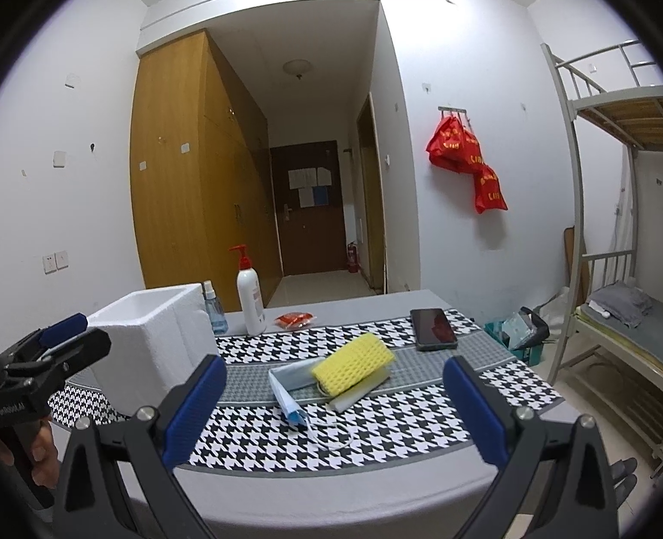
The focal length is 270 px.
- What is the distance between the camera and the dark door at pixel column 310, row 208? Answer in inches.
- approximately 156.4 inches
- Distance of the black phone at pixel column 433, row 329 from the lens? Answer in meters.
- approximately 0.480 meters
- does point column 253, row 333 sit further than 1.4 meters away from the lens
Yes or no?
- no
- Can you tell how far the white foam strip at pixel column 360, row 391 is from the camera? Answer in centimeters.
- approximately 33.3 centimeters
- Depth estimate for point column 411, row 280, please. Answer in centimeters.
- approximately 168.4 centimeters
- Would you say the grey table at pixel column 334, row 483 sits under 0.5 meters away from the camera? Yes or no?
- yes
